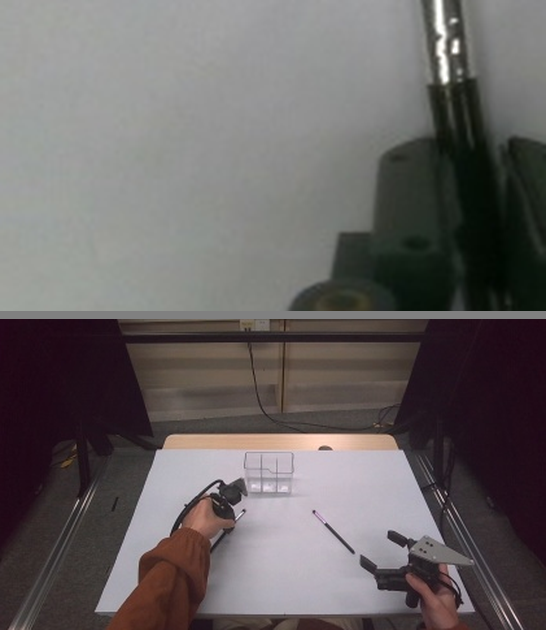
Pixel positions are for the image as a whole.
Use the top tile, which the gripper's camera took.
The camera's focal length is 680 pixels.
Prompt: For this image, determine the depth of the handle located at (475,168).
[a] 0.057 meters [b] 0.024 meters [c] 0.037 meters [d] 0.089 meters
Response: d

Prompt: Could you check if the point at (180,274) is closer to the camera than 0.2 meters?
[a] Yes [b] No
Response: a

